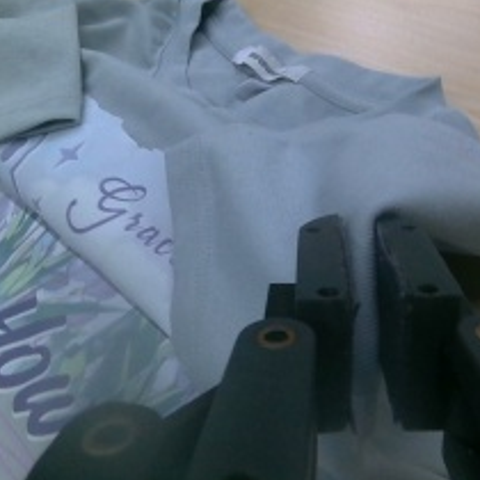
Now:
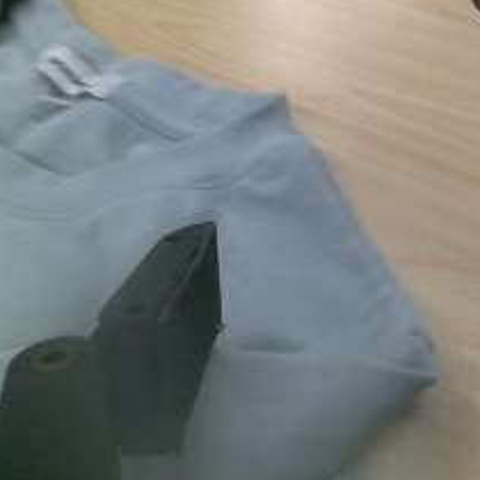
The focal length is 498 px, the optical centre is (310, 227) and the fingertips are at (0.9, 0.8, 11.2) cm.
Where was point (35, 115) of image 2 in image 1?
[241, 95]
